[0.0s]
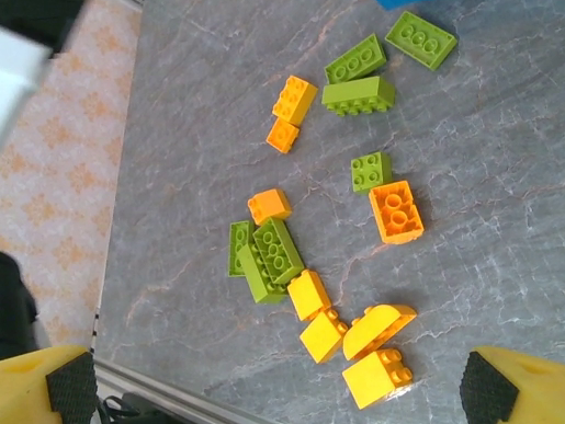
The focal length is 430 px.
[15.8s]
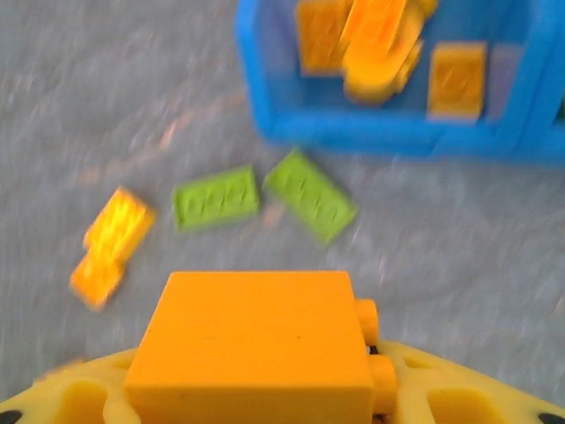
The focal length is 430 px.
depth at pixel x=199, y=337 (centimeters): 7.2
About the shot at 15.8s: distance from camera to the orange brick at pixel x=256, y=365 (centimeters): 6.6
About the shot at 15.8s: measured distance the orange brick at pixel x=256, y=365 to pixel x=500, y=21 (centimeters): 28.1
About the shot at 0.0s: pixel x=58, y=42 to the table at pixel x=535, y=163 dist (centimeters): 31.9
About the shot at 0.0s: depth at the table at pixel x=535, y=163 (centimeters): 31.9
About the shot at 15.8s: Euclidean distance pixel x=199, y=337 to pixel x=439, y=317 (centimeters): 24.0
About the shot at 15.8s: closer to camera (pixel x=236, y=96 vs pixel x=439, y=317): pixel x=439, y=317
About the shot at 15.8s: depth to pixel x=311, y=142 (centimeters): 27.9
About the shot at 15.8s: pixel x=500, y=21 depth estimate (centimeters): 26.4
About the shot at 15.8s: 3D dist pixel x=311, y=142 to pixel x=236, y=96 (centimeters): 9.7
